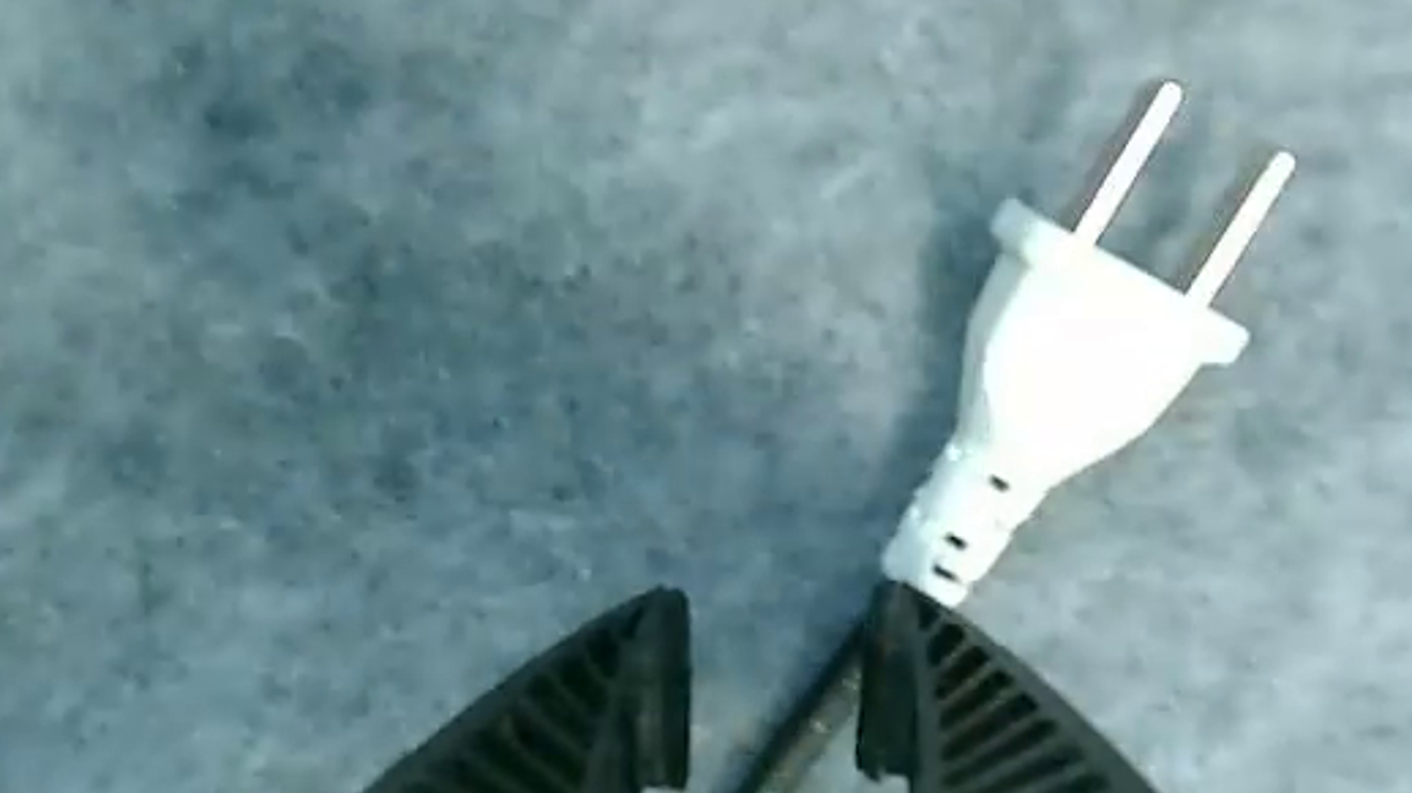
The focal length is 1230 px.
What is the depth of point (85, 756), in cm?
14.4
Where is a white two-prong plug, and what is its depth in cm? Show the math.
Location: (1075, 363)
Opposite edges: (995, 261), (1143, 428)
Size in pixels = √((1143 − 995)² + (428 − 261)²) = 223 px
Physical size ≈ 2.1 cm
Depth = focal length × physical size / size in pixels = 1230 × 2.1 / 223 = 11.6 cm
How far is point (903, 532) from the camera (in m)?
0.13
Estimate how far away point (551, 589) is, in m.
0.14
